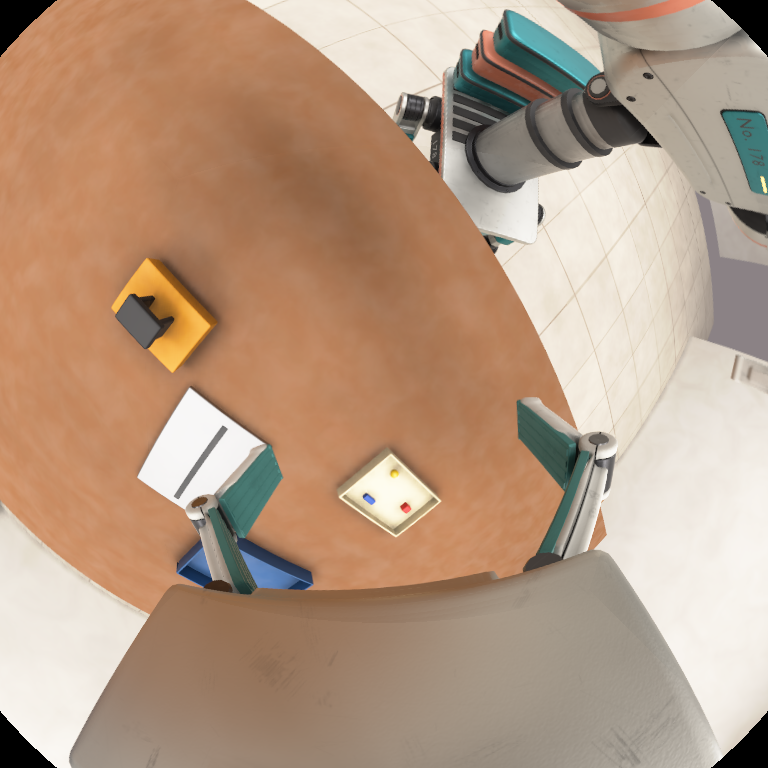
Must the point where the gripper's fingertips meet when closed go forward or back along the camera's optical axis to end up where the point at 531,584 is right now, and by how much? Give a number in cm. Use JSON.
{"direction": "back", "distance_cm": 13.0}

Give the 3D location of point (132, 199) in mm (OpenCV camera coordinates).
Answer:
(-269, -198, 203)

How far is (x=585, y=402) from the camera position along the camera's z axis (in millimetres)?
1796

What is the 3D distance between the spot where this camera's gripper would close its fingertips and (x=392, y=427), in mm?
212

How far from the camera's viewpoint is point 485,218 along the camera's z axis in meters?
0.626

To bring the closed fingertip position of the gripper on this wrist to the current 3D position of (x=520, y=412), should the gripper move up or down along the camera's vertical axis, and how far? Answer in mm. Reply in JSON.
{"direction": "up", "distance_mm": 18}

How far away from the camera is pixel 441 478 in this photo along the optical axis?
1.423 ft

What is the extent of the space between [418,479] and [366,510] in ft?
0.289

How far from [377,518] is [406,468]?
0.332 feet

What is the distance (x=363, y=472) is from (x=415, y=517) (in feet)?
0.417

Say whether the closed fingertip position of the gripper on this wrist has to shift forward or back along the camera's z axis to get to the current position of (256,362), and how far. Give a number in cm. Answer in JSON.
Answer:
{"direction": "forward", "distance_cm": 13.6}

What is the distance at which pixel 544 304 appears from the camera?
56.27 inches

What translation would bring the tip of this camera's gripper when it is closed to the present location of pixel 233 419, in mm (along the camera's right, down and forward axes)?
(-174, 6, 142)

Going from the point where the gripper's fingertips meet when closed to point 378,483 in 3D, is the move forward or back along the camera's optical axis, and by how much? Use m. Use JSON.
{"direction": "forward", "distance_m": 0.229}

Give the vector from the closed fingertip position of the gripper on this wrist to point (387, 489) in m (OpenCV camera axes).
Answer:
(0.000, 0.113, 0.237)

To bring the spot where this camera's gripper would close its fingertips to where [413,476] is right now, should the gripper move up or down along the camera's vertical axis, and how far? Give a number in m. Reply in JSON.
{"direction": "down", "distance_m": 0.090}

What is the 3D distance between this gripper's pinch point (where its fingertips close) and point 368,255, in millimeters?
220

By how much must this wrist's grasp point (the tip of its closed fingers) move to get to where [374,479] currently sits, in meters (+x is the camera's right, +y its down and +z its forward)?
(-0.018, 0.094, 0.225)

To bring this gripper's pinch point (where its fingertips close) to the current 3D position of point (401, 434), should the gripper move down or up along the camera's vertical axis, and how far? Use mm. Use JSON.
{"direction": "down", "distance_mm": 31}

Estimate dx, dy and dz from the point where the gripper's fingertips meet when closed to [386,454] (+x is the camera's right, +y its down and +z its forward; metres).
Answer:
(-0.002, 0.055, 0.206)
